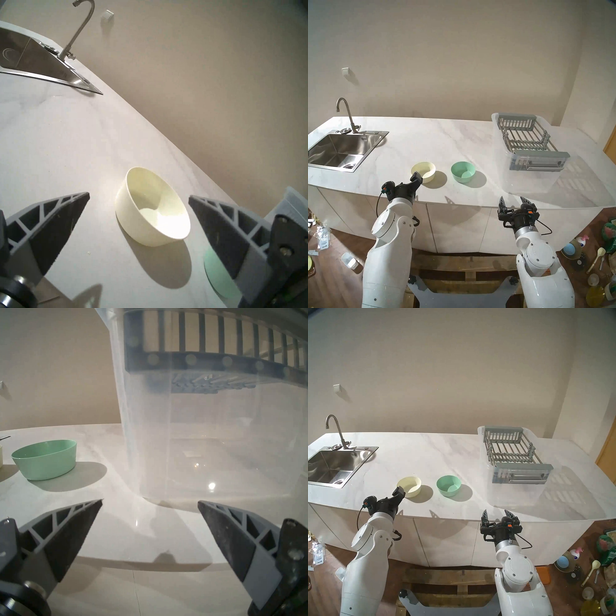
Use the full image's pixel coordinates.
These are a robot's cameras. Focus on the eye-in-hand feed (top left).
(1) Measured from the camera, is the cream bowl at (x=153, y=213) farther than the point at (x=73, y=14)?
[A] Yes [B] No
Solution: B
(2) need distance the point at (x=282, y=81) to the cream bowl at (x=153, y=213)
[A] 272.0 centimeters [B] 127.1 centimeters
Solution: B
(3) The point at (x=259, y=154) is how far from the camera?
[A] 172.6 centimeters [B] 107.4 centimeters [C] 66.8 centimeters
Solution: B
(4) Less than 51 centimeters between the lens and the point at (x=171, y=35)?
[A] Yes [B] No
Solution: B
